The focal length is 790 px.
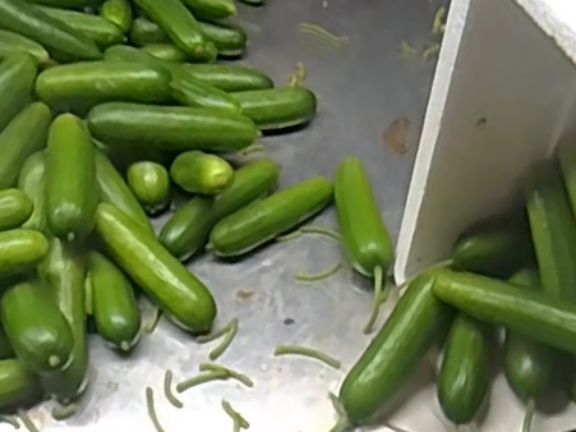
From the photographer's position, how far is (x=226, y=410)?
509mm

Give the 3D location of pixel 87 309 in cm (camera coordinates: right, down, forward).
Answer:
(-13.5, 6.3, 52.7)

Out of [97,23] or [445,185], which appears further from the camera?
[97,23]

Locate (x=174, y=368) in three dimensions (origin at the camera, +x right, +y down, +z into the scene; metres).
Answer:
(-0.076, 0.103, 0.527)

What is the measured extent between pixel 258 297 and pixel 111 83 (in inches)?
7.79

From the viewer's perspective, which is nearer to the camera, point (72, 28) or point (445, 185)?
point (445, 185)

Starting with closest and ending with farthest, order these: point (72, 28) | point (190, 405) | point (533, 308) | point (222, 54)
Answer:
1. point (533, 308)
2. point (190, 405)
3. point (72, 28)
4. point (222, 54)

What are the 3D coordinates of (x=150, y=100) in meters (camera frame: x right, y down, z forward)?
(-0.107, -0.089, 0.606)

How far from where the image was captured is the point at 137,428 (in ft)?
1.64

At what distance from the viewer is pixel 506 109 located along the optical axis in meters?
0.45

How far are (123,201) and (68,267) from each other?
0.07 metres

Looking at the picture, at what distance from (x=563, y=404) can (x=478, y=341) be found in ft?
0.22

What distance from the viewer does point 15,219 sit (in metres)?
0.52

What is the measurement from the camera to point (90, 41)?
2.193 feet

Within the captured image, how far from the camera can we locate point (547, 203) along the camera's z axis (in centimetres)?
48.3

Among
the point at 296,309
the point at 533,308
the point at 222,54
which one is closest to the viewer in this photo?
the point at 533,308

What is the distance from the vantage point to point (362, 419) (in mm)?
493

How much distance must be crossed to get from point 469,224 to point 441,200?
3.6 cm

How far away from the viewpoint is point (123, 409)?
19.97 inches

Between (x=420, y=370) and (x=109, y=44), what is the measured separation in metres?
0.39

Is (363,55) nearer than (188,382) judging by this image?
No

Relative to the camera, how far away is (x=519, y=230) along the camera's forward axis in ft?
1.69

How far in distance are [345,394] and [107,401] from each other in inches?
6.09
